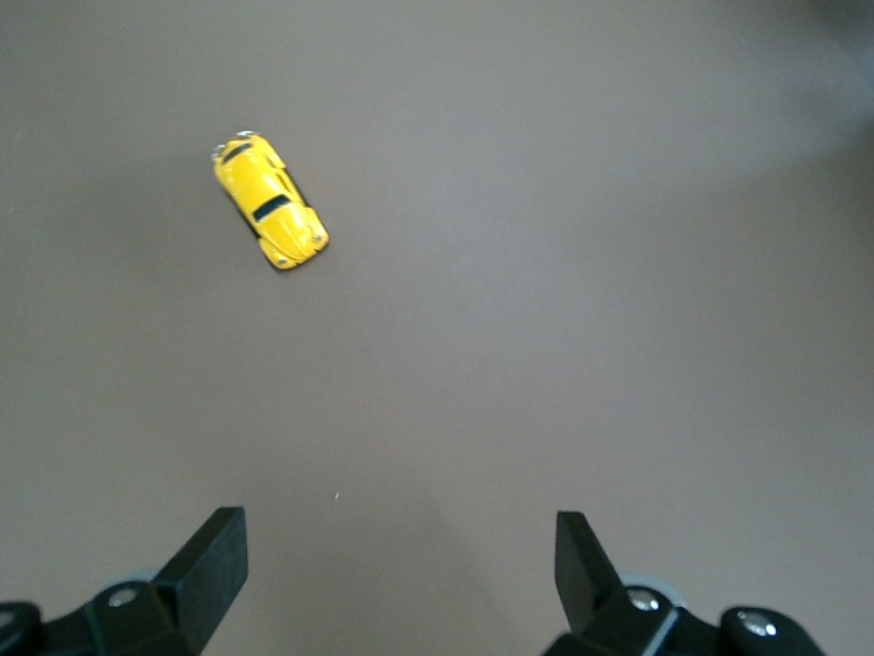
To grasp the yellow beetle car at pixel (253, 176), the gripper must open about 4 centimetres.
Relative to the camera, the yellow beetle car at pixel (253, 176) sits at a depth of 38 centimetres.
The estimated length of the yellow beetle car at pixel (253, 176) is 10 centimetres.
